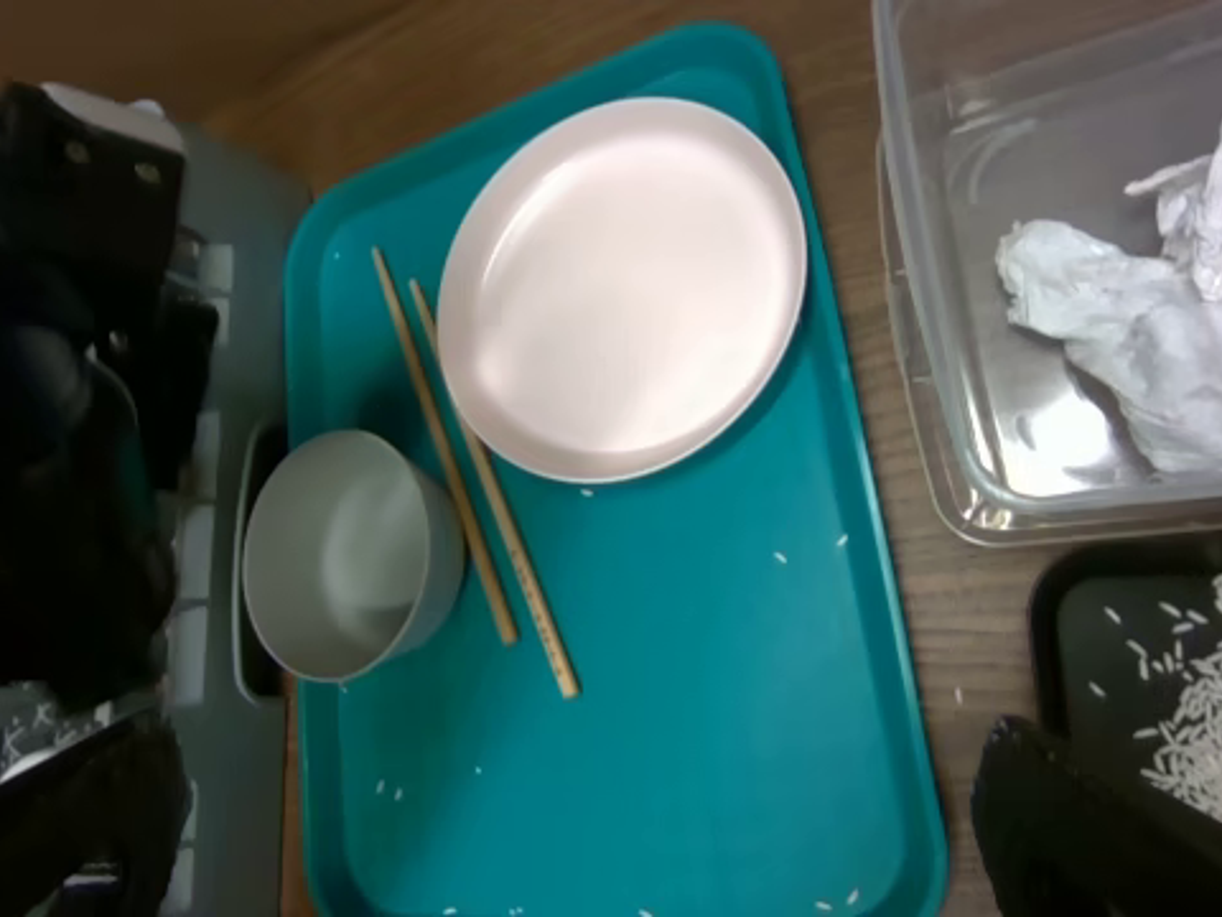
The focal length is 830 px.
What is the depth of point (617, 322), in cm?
39.8
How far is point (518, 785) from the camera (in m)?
0.382
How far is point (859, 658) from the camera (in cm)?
32.5
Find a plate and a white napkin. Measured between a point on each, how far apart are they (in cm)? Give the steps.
Plate: at (630, 253), depth ≈ 40.2 cm
White napkin: at (1213, 329), depth ≈ 25.8 cm
Difference in the image plane ≈ 18.4 cm
Depth difference = 40.2 - 25.8 = 14.4 cm
Distance = √(difference in the image plane² + depth difference²) = √(18.4² + 14.4²) = 23.4 cm
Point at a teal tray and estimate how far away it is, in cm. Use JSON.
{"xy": [711, 790], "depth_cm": 34.2}
